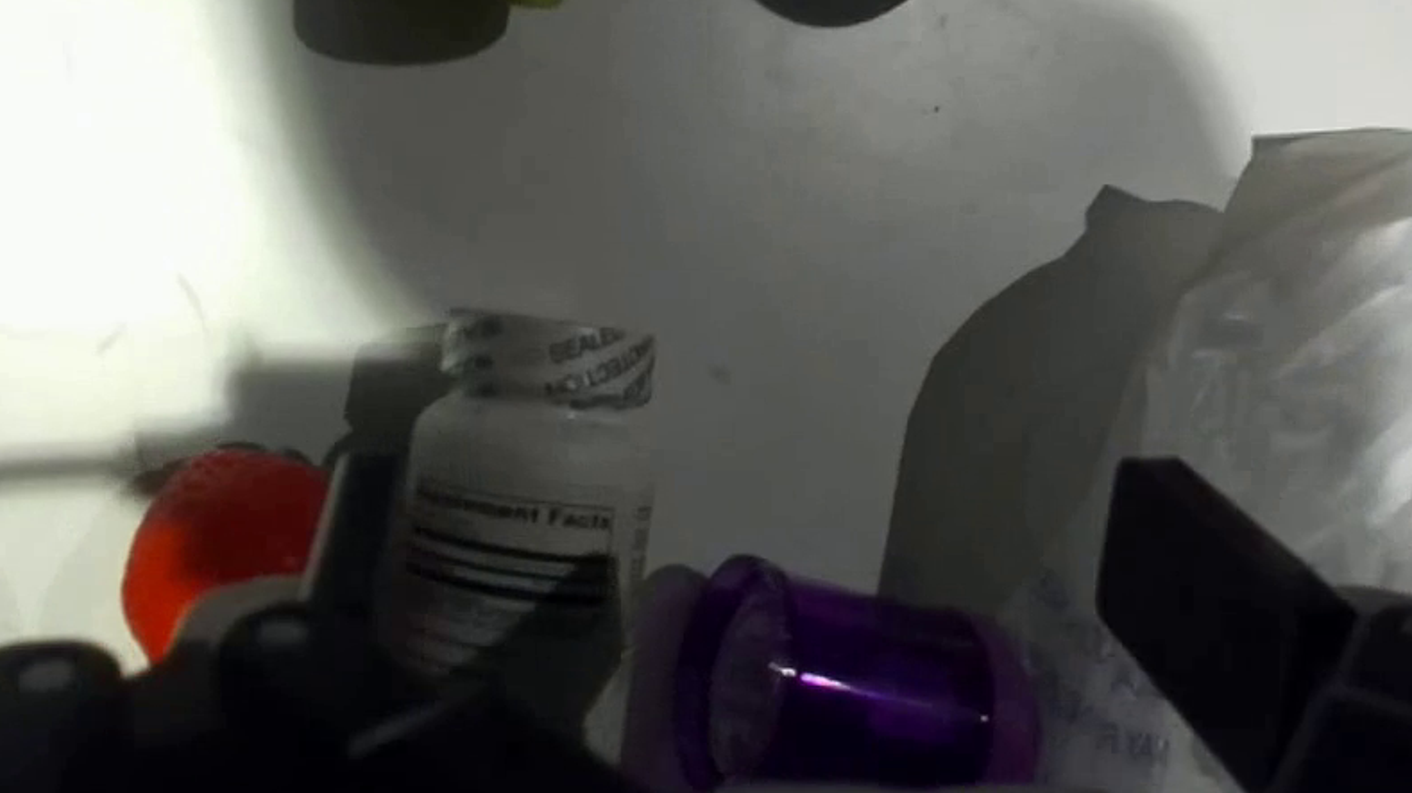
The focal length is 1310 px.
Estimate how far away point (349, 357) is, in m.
0.267
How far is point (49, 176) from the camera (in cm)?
25.6
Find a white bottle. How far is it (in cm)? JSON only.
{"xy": [518, 539], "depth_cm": 20.2}
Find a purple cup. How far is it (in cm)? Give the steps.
Position in the image: (843, 686)
Edges: (674, 674), (1021, 669)
Apparent size = sqrt((1021 - 674)^2 + (674 - 669)^2) = 347 px
Real size ≈ 6.7 cm
Depth = focal length * real size / apparent size = 1310 * 6.7 / 347 = 25.3 cm
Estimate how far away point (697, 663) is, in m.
0.268
